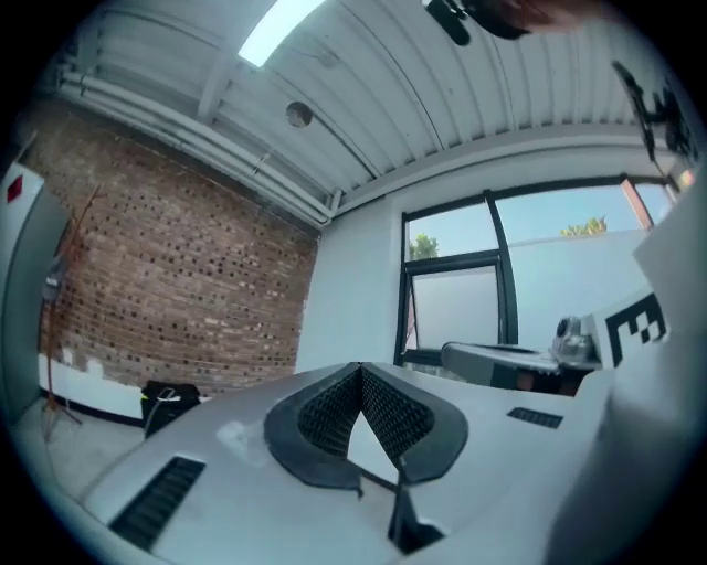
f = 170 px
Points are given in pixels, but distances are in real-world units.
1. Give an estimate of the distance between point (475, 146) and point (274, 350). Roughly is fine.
2.8 metres
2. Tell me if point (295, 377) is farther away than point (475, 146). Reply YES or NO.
NO
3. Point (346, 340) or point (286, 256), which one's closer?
Point (346, 340)
